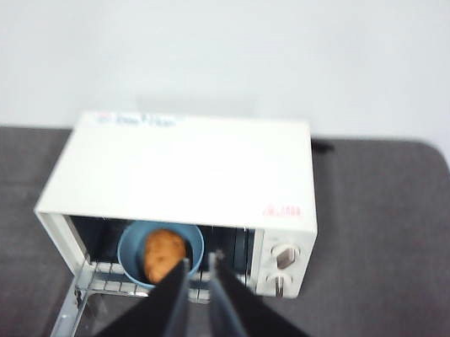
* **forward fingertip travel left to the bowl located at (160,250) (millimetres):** 333
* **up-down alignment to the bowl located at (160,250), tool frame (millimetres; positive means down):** 183
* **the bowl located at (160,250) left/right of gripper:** left
